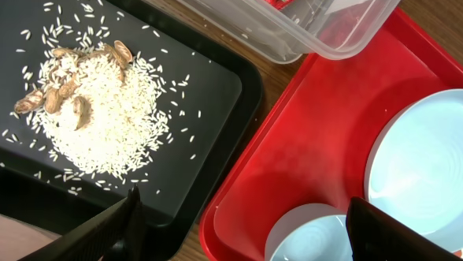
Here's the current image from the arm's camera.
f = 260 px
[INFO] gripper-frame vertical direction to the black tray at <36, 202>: down
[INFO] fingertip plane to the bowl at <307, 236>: 12 cm
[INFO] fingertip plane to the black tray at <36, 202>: 8 cm
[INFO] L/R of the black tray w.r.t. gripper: left
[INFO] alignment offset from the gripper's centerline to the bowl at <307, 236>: right by 7 cm, then down by 16 cm
